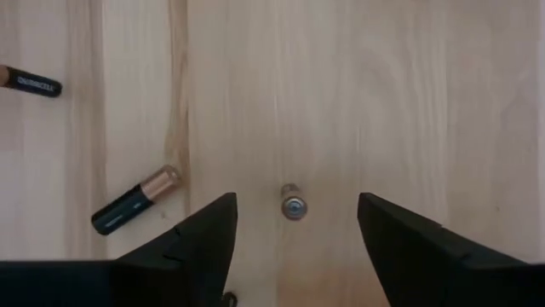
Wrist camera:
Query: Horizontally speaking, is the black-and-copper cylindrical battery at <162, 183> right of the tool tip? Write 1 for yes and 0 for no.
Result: 0
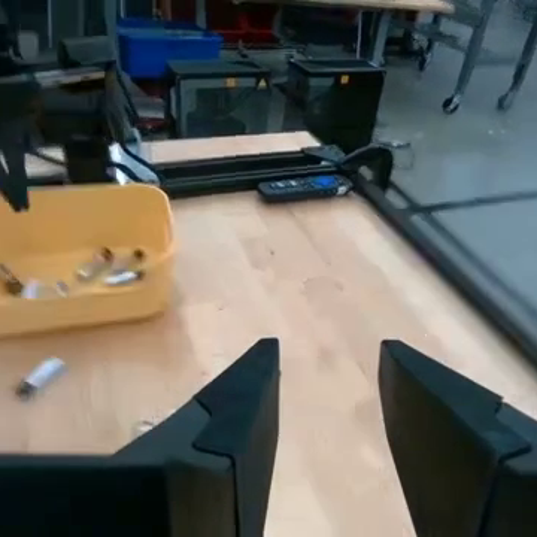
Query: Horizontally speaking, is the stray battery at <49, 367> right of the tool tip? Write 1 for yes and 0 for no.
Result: 0
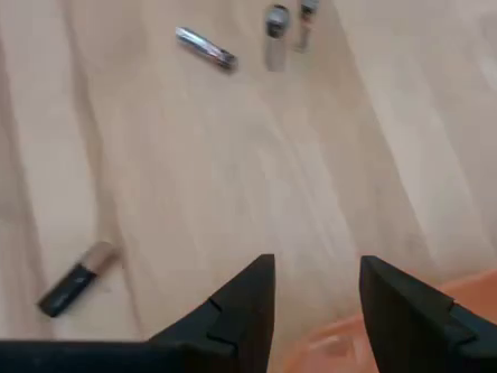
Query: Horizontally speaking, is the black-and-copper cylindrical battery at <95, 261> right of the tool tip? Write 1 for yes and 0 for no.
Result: 0
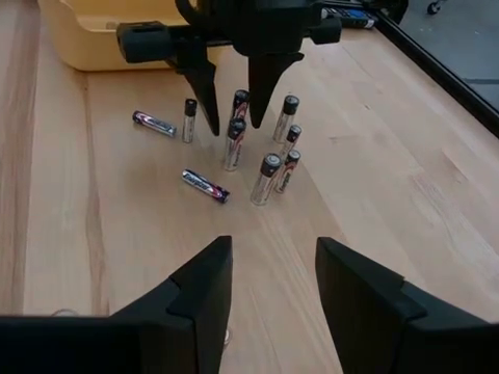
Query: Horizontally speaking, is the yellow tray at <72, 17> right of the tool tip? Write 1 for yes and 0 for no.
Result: 0
